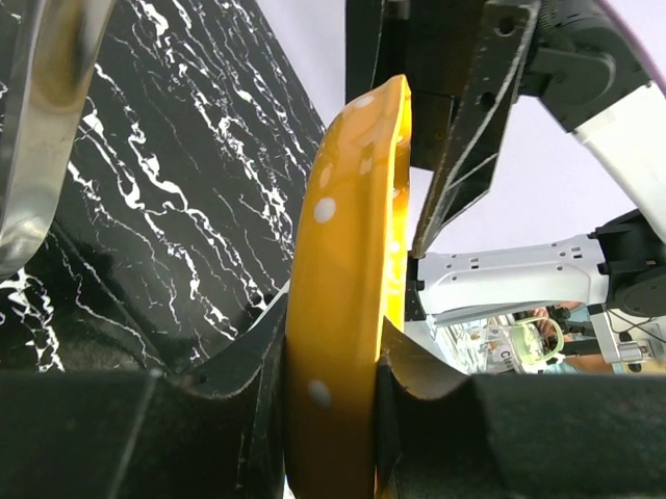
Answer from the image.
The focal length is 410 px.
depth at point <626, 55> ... 254 mm.
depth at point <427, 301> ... 478 mm.
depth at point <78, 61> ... 134 mm.
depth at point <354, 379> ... 89 mm.
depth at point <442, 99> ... 225 mm.
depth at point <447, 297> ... 473 mm.
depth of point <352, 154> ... 105 mm.
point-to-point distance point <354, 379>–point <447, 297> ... 405 mm.
